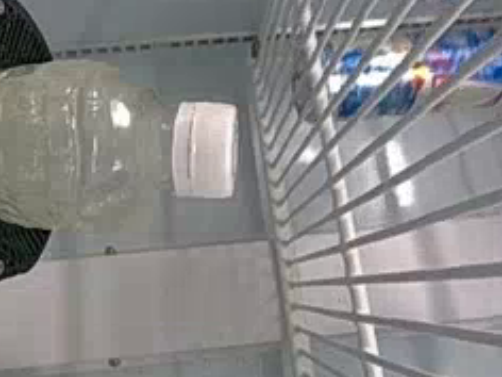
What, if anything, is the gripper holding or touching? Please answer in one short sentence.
The gripper is holding a clear plastic bottle with a white cap.

For my lab report, what is the width of the white cap at [205, 148]?
1.9cm

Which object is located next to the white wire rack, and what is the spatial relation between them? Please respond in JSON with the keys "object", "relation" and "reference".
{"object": "clear plastic bottle", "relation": "next to", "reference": "white wire rack"}

Work out how far the white cap at [205, 148] is from the camera's viewpoint.
13.8cm

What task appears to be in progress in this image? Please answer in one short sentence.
The robot appears to be moving a bottle into or out of an area with white wire racks.

Could you tell me how long the white cap at [205, 148] is in the real world?
2.9cm

